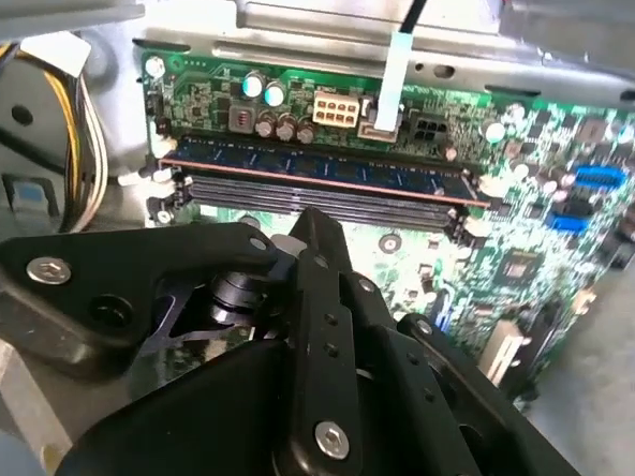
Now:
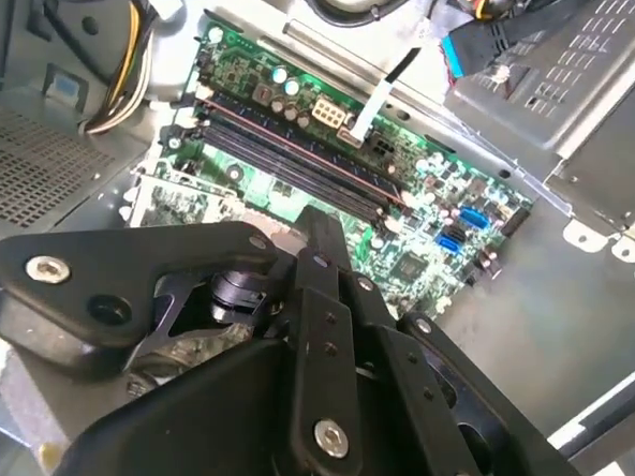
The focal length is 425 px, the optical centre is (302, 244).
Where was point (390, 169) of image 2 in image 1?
[450, 155]
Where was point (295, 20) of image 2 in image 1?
[251, 3]
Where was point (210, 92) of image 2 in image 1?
[172, 145]
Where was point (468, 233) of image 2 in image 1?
[593, 199]
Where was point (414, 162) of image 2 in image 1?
[482, 130]
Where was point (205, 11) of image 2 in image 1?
[135, 41]
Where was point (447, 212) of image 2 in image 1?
[555, 184]
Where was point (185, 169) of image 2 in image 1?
hidden
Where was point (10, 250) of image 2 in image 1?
on the gripper
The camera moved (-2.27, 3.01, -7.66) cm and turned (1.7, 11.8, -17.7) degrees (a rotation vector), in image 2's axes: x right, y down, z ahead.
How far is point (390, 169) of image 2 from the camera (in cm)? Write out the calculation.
Match in image 1: (450, 155)
Lens distortion: small
Without the rotation = (450, 155) rotated by (-1.7, -11.8, 17.7) degrees = (375, 206)
Shift in y = 206 − 169 = 37 px
Pixels from centre = 206 − 244 = -38 px
Depth = (focal length × move down − pixels from centre × move ahead) ÷ shift = (425 × 3.01 − (-38) × (-7.66)) ÷ 37 = (1279.25 − 291.08) ÷ 37 = 988.17 ÷ 37 = 26.7 cm
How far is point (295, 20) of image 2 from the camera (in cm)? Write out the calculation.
Match in image 1: (251, 3)
Lens distortion: small
Without the rotation = (251, 3) rotated by (-1.7, -11.8, 17.7) degrees = (238, -5)
Shift in x = 238 − 295 = -57 px
Pixels from centre = 238 − 302 = -64 px
Depth = (focal length × move right − pixels from centre × move ahead) ÷ shift = (425 × (-2.27) − (-64) × (-7.66)) ÷ (-57) = (-964.75 − 490.24) ÷ (-57) = -1454.99 ÷ (-57) = 25.5 cm
